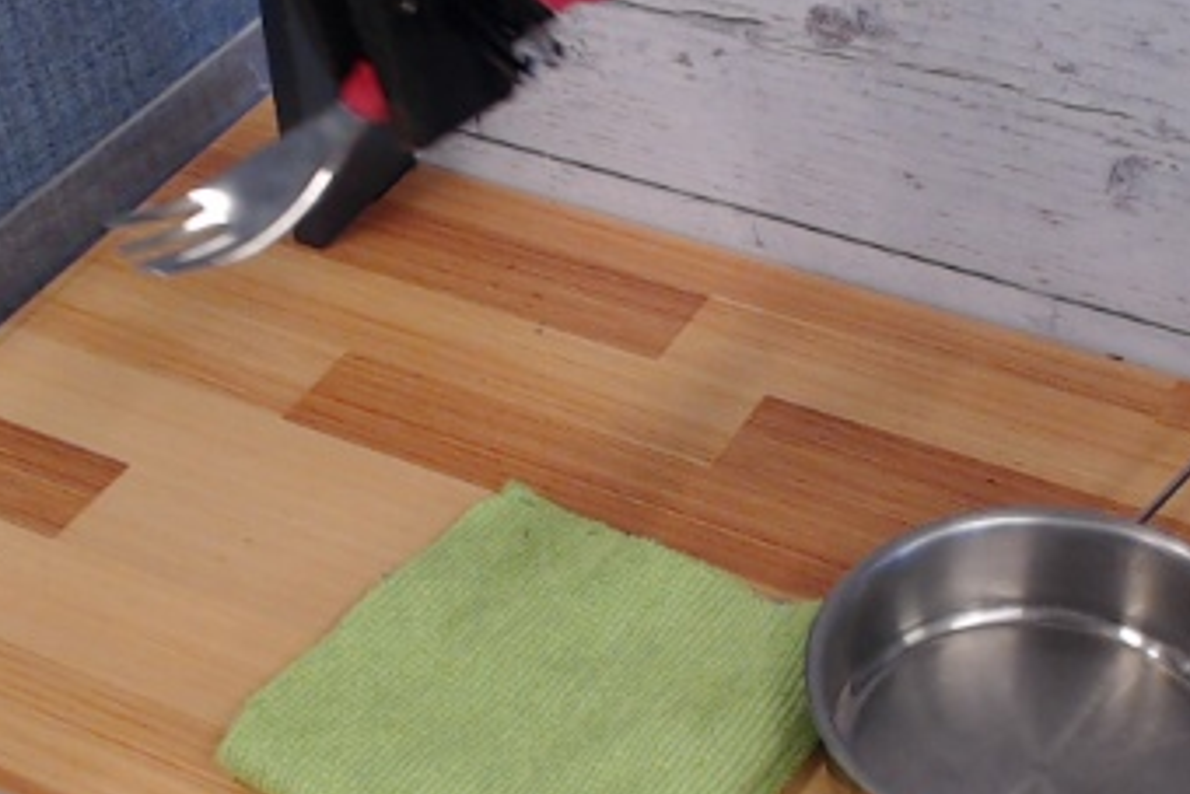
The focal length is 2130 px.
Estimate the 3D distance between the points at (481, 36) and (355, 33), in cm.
6.4
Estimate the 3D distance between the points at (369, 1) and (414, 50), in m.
0.012
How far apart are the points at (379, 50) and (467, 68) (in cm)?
2.1
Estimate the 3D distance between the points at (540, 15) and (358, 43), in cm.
7.7
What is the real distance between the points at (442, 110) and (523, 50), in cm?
4.7
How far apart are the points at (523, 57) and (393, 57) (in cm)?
3.3
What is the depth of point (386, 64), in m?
0.402
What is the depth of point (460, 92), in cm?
41.8
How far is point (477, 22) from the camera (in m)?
0.378
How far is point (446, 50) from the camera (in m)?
0.408
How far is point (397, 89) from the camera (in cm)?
40.7
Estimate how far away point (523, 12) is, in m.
0.371
